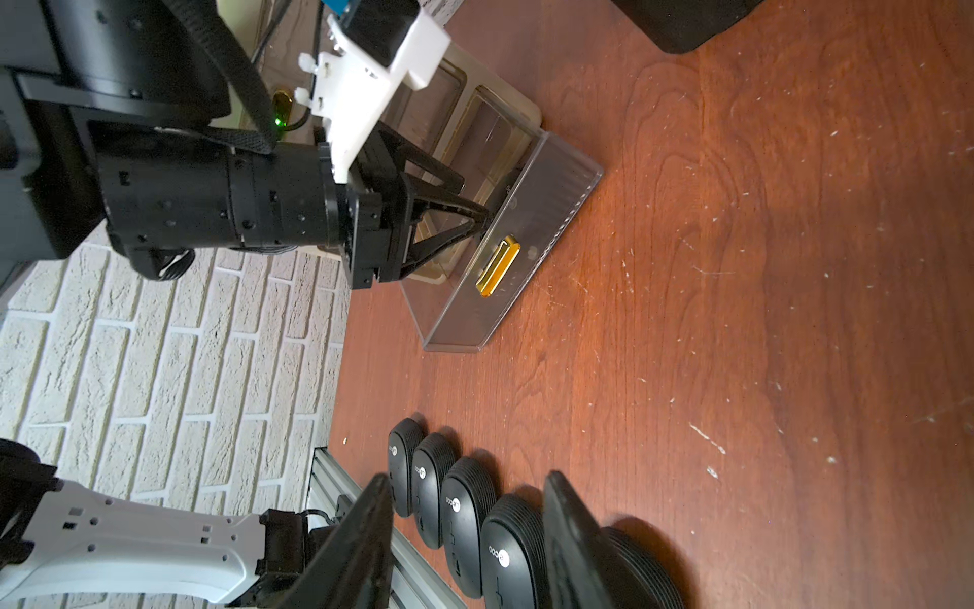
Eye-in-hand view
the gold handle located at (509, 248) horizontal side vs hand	Right.
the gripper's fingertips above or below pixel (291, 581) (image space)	Above.
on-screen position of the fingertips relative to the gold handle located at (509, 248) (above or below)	Below.
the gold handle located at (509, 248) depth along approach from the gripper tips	190 mm.
